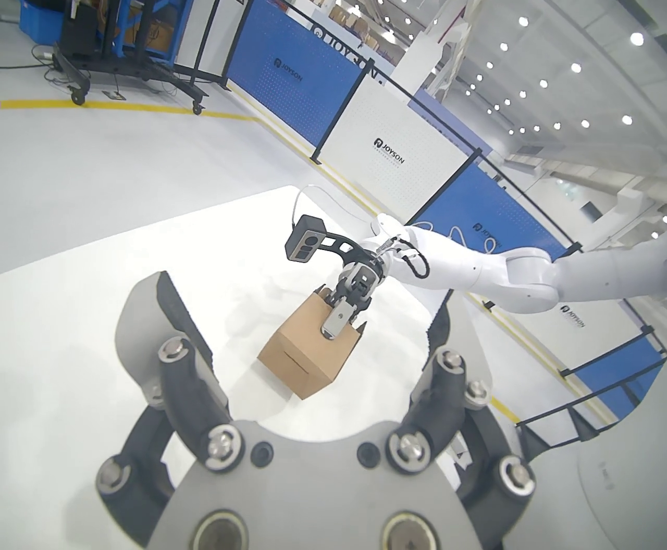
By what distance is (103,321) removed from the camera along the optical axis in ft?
0.843

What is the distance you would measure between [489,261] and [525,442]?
75.07 inches

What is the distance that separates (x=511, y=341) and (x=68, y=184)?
3.737 metres

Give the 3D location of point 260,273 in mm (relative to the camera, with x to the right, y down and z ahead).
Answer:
(-103, -11, 444)

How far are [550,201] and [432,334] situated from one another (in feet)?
21.141

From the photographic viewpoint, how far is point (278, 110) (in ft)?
9.573

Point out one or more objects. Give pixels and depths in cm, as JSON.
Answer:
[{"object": "carton", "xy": [307, 359], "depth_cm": 27.0}]

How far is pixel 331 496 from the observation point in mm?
51

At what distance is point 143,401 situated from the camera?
0.236 metres

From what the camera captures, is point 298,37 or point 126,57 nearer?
point 126,57

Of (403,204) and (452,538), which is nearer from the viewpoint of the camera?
(452,538)

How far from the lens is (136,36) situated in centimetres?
168.7

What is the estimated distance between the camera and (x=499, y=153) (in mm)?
5377

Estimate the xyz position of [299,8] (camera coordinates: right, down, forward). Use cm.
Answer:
(-20.4, -296.7, 251.8)

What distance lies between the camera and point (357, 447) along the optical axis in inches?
2.33

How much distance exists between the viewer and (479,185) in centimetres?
240.8

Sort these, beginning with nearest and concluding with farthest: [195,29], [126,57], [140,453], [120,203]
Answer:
[140,453] → [120,203] → [126,57] → [195,29]

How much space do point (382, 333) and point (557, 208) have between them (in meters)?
6.066
